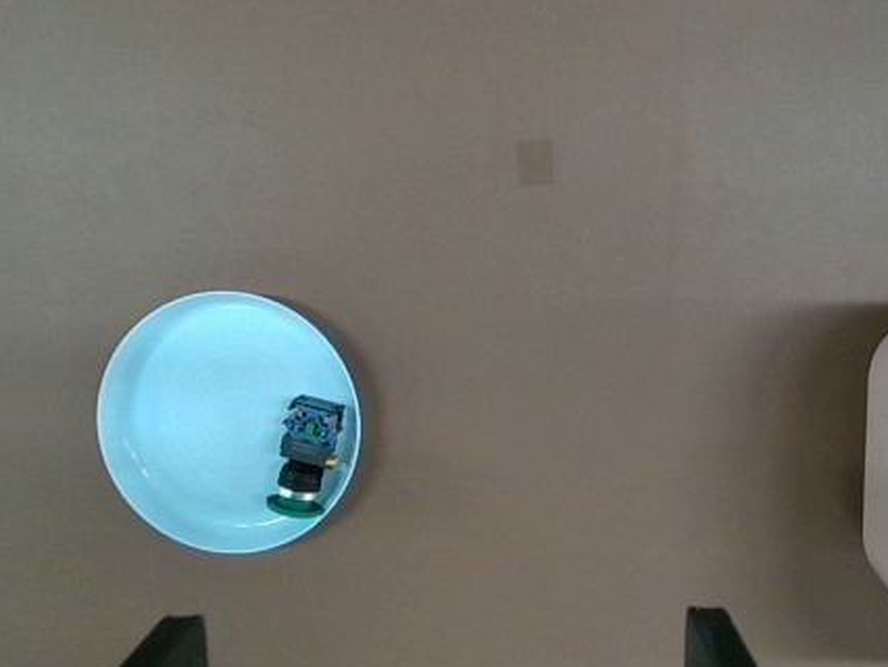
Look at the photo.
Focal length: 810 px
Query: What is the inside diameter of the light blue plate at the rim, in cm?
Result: 17
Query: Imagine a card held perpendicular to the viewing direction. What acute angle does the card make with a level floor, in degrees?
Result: 9
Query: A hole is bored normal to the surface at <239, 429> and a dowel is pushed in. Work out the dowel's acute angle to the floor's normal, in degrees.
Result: 2
